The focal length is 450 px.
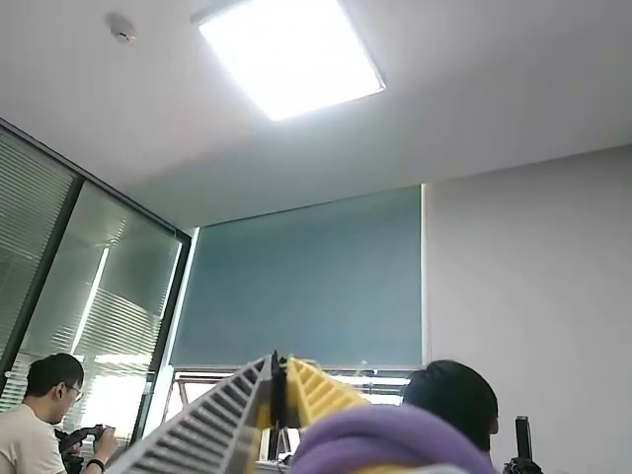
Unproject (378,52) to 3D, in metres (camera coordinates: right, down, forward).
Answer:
(0.336, -0.825, 2.066)

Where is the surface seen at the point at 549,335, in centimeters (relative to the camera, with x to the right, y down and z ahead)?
(112.9, 47.3, 208.9)

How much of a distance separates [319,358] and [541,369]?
3.917 feet

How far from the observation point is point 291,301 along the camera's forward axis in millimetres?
3001

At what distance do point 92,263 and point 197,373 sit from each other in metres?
1.080

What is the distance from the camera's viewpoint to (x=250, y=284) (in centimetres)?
327.6

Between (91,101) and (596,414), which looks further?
(91,101)

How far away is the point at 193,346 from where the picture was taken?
331.6cm

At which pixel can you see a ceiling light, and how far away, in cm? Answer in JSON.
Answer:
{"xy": [287, 54], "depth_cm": 212.8}

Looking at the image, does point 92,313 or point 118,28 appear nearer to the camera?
point 118,28

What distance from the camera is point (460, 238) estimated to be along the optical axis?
2.549 m

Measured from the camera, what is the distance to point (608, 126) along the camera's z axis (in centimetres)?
220.9

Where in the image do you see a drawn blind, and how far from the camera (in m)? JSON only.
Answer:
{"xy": [307, 286], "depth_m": 2.990}

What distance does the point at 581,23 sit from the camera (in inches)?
70.37

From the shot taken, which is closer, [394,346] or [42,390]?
[42,390]

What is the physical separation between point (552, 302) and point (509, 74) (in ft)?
3.554

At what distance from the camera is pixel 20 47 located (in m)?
2.332

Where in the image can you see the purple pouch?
(380, 438)

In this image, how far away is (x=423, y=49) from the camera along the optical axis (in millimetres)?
2016

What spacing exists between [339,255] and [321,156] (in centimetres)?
65.8
